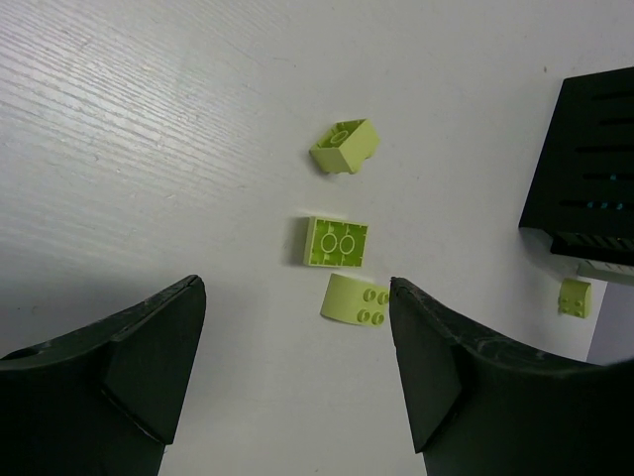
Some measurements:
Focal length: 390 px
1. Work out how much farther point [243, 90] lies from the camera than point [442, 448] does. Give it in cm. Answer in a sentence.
The additional distance from the camera to point [243, 90], beyond point [442, 448], is 14.1 centimetres.
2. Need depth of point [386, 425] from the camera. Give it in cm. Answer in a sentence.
From the lens, point [386, 425] is about 35.7 centimetres away.
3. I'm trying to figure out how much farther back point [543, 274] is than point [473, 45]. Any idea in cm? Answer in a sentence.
Depth-wise, point [543, 274] exceeds point [473, 45] by 15.3 centimetres.
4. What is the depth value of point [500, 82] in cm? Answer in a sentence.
The distance between the camera and point [500, 82] comes out to 38.1 centimetres.
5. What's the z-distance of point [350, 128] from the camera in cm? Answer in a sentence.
The z-distance from the camera to point [350, 128] is 25.4 centimetres.
